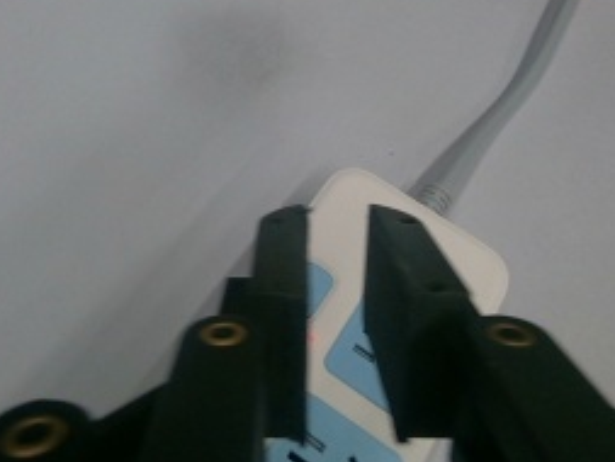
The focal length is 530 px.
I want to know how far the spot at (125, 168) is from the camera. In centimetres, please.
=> The depth is 20.9 centimetres.
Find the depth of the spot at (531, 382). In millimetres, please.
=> That's 63 millimetres.
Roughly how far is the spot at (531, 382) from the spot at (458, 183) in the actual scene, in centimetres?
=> That's roughly 17.4 centimetres.
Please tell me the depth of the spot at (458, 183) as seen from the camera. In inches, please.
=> 9.0 inches or so.
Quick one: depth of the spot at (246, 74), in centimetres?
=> Depth: 23.5 centimetres.
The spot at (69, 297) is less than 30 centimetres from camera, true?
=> yep
